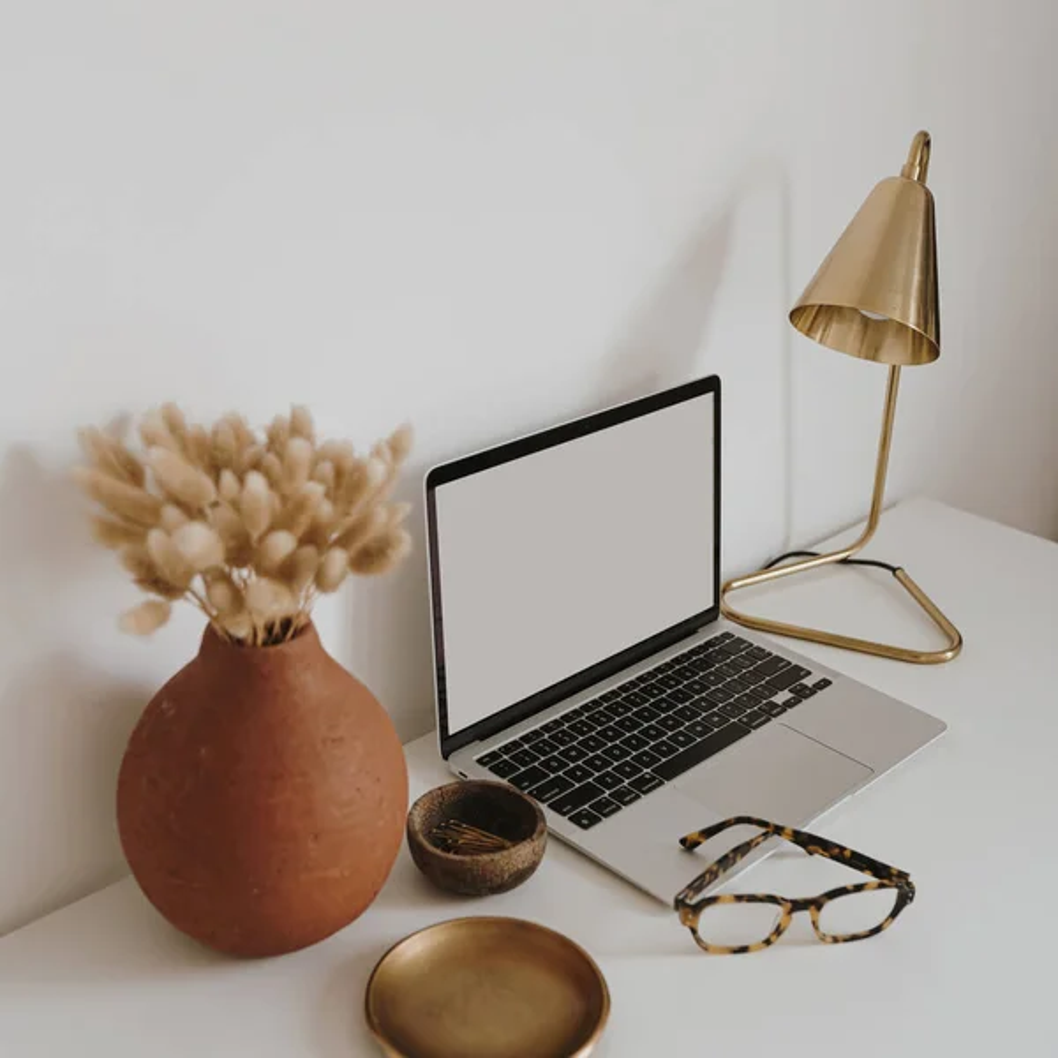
I'm wondering how far the eyeglasses at column 778, row 910 is from the terracotta vase at column 263, row 796. (in centimetres) Just the number. Answer: 35
Along the viewing direction, how far away is the spot at pixel column 383, row 242? (in centimetres) Just the number. Answer: 134
I need to know which is nearer the camera, the terracotta vase at column 263, row 796 or the brass desk lamp at column 889, row 334. Answer: terracotta vase
Is the small wooden bowl at column 485, row 817 farther from the camera than the laptop at column 630, row 648, or is it the other way around? Answer: laptop
Quick one: the spot at pixel column 771, row 297 or the eyeglasses at column 778, row 910, which is farther out from the camera? Answer: spot at pixel column 771, row 297
Estimate the true distance between the brass desk lamp at column 889, row 334 and the laptop keyboard at column 649, row 727. (in centimetres) Just the number. Answer: 41
Check if the spot at pixel column 850, row 424 is closer to camera than the spot at pixel column 674, row 216. Return a boolean. Answer: False
What's the distance between the small wooden bowl at column 485, row 817 and the laptop at column 630, row 648? (in centimetres) Just the number. Answer: 25
